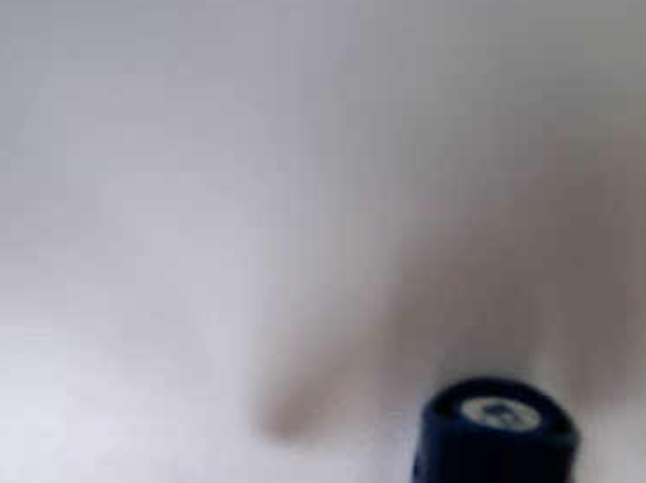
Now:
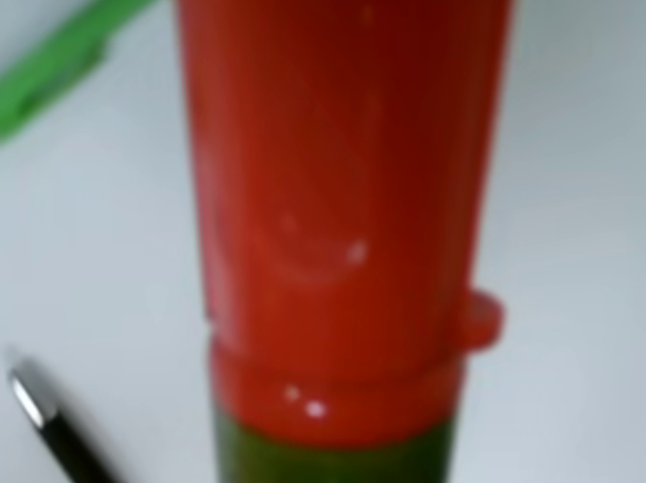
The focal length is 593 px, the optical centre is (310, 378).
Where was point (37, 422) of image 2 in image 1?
out of view
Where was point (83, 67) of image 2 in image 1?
out of view
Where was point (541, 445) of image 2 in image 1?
out of view
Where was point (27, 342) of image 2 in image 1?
out of view
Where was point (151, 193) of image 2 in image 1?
out of view
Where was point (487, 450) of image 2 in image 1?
out of view
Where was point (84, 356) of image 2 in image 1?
out of view
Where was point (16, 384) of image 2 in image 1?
out of view
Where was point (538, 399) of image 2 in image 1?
out of view
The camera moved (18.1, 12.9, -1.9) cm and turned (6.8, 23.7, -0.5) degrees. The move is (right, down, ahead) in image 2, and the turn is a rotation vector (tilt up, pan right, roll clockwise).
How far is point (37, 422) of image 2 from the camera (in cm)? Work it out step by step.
In image 1: out of view, so can't triangulate
Depth ≈ 17.7 cm
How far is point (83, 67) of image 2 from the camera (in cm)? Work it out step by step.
In image 1: out of view, so can't triangulate
Depth ≈ 15.1 cm
